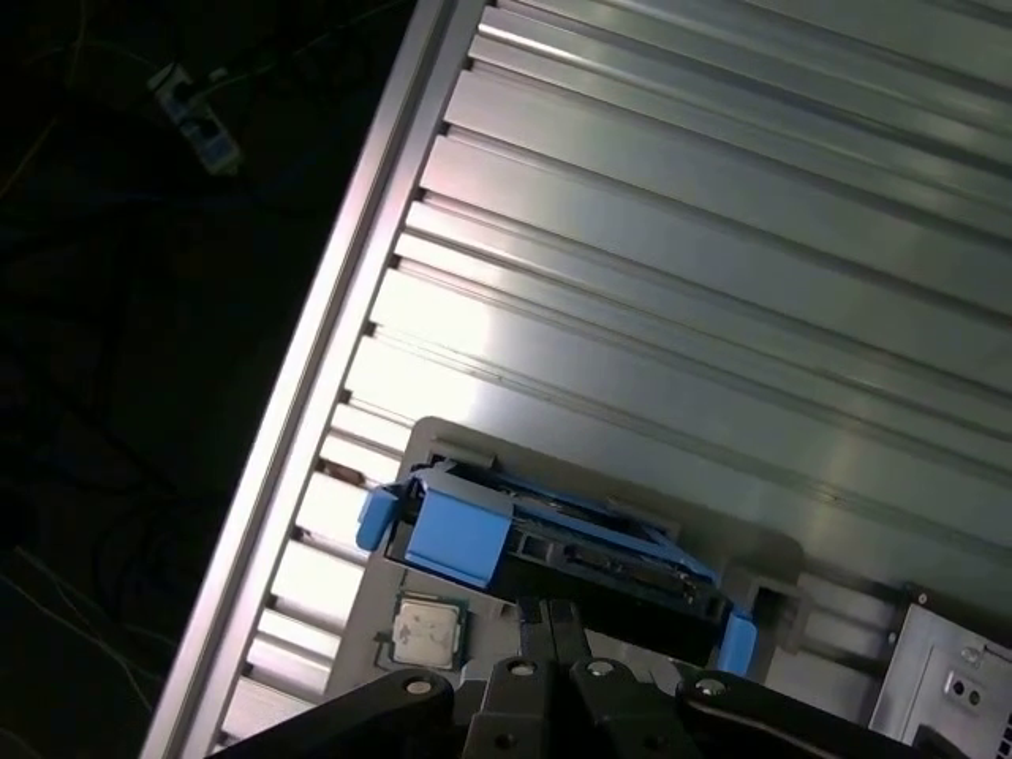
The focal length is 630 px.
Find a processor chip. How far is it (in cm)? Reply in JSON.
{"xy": [426, 633], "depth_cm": 31.7}
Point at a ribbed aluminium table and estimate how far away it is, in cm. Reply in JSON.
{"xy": [712, 239], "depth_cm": 34.1}
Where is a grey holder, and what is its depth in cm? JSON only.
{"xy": [432, 435], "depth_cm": 33.5}
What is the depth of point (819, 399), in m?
0.336
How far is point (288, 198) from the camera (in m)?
1.149
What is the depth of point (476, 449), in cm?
33.3
